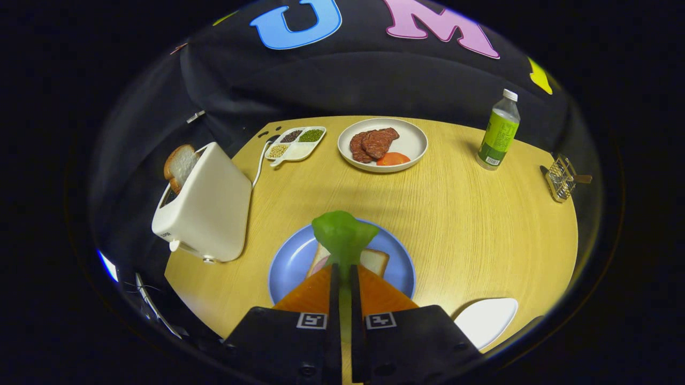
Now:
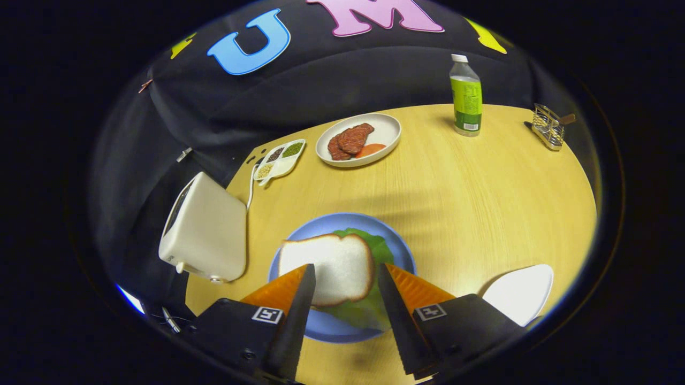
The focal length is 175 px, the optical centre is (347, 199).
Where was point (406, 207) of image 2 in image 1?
[415, 224]
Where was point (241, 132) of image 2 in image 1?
[259, 104]
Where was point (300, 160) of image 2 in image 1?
[317, 149]
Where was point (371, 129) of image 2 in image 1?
[396, 136]
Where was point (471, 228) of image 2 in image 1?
[466, 255]
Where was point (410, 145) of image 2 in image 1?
[430, 163]
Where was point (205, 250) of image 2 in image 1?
[206, 231]
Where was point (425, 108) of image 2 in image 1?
[452, 127]
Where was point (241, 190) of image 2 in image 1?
[248, 164]
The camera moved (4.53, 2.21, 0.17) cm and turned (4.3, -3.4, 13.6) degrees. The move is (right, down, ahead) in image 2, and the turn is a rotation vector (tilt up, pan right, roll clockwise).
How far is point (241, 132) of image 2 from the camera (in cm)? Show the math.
Match in image 1: (259, 104)
Lens distortion: too large to triangulate
Depth ≈ 62.9 cm
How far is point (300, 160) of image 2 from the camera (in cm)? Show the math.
Match in image 1: (317, 149)
Lens distortion: too large to triangulate
Depth ≈ 43.5 cm
